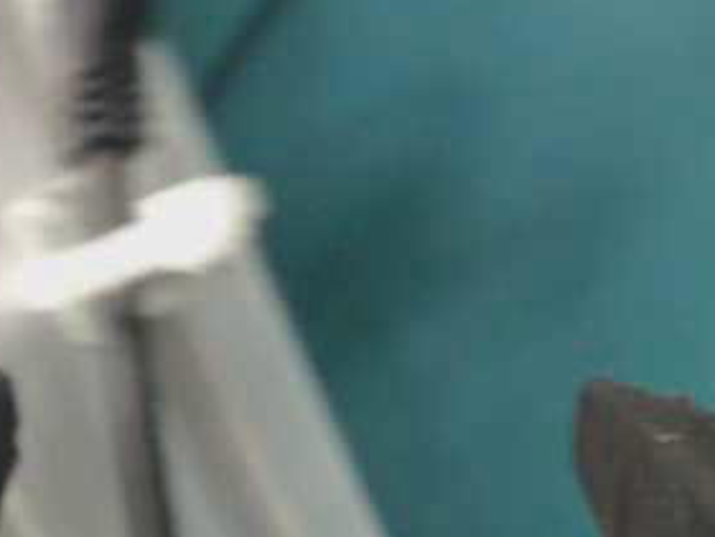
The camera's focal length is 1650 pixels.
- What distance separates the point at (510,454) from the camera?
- 0.264 m
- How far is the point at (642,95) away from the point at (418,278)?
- 0.049 m
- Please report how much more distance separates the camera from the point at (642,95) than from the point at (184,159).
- 0.037 m
